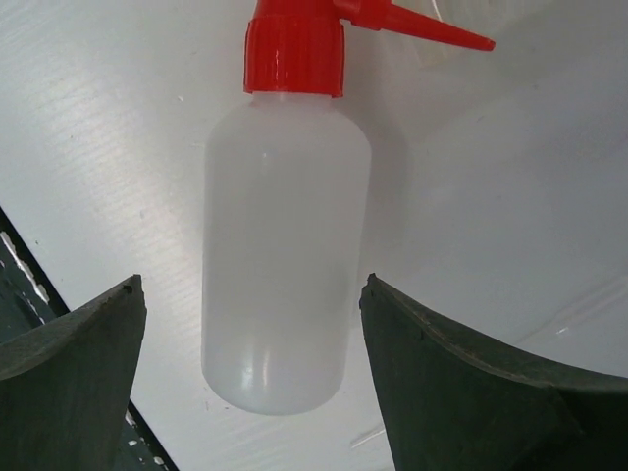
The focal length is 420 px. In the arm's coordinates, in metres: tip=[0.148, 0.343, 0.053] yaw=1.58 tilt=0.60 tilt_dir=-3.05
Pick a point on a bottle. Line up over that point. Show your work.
Bottle: pixel (287, 149)
Where the gripper would land: (253, 283)
Error right in the picture ≈ 0.011 m
Error up in the picture ≈ 0.046 m
Picture right, in the arm's axes = (cos(yaw), sin(yaw)) = (cos(1.58), sin(1.58)) = (-0.009, 1.000)
Picture up, in the arm's axes = (-sin(yaw), cos(yaw)) = (-1.000, -0.009)
Move = error right × picture right + error up × picture up = 0.011 × (-0.009, 1.000) + 0.046 × (-1.000, -0.009) = (-0.046, 0.011) m
New position = tip + move = (0.148, 0.343) + (-0.046, 0.011) = (0.102, 0.354) m
Length of the move = √((-0.046)² + 0.011²) = 0.047 m
Lined up to begin with (within 0.02 m)? 0.047 ≥ 0.02, so no
